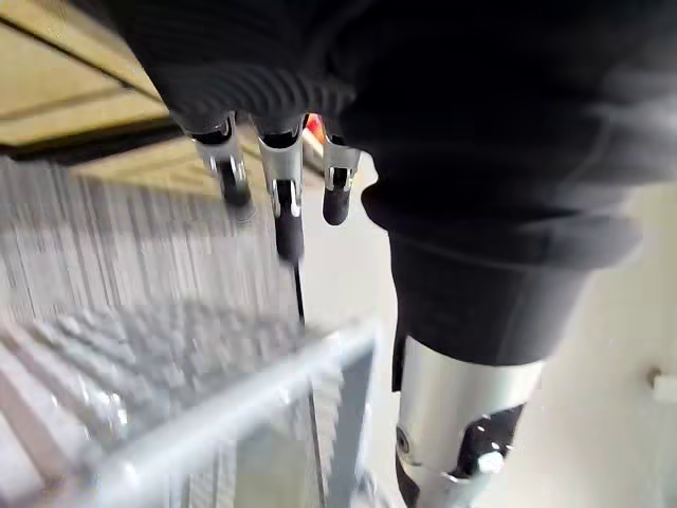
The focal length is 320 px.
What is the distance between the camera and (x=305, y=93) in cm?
6.6

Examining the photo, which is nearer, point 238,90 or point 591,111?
point 591,111

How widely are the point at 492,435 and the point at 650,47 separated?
0.075 metres

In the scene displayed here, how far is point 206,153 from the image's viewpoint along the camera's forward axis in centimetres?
13.6

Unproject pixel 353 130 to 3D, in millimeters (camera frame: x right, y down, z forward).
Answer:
(1, -26, 63)

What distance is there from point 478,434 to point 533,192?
0.058 metres

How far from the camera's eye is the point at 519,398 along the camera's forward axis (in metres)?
0.070

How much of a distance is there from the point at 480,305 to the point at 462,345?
0.46 inches

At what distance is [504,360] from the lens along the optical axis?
6.6cm

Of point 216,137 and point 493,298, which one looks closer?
point 493,298

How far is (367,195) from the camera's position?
0.071m

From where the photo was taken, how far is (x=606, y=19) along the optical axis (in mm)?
36

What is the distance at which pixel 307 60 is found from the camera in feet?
0.187

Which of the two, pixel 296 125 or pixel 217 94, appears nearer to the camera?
pixel 217 94

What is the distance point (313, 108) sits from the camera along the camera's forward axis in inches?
2.77

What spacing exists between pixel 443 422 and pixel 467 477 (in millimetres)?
21

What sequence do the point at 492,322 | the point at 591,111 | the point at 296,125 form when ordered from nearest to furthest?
the point at 591,111 → the point at 492,322 → the point at 296,125

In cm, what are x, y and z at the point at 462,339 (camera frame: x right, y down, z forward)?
(2.5, 1.6, 6.9)

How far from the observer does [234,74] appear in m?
0.066

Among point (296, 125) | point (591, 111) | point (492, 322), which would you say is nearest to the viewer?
point (591, 111)

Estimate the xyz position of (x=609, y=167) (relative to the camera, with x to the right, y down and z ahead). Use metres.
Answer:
(0.036, -0.013, 0.044)
